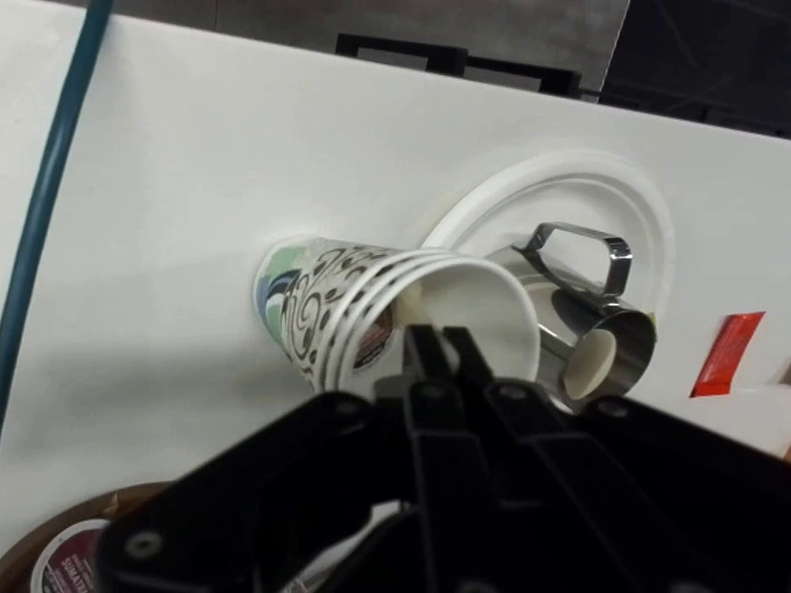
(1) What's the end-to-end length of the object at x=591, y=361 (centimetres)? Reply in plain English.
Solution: Around 3.6 cm, longest side.
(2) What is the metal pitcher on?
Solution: The metal pitcher is on a white plate.
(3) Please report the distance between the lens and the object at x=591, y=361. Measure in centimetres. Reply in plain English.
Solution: That's 28.9 cm.
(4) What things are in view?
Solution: There are stacked paper cups, a metal pitcher, a white plate, a red packet, coffee pods, a teal cable and a black gripper.
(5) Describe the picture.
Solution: A black gripper reaches toward stacked paper cups lying on their side on a white table, beside a shiny metal pitcher on a white plate.
